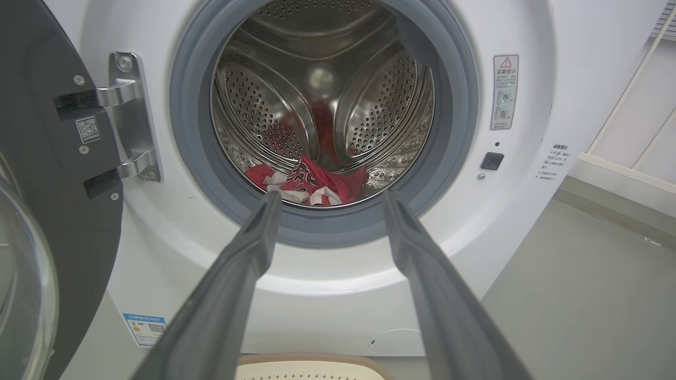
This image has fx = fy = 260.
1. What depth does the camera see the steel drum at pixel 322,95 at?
about 66.2 cm
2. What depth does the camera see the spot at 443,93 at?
about 30.2 cm
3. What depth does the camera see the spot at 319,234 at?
about 38.1 cm
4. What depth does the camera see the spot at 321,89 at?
about 65.5 cm
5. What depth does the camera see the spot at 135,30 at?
about 23.6 cm
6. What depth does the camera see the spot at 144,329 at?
about 45.5 cm
